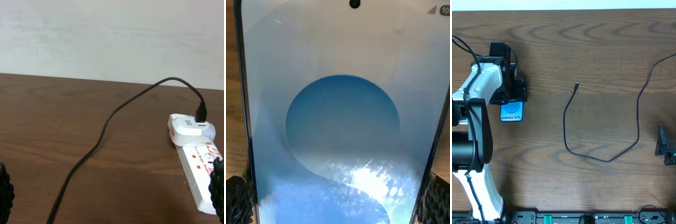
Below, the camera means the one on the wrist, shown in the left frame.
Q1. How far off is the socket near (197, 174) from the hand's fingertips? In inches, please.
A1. Roughly 9.3 inches.

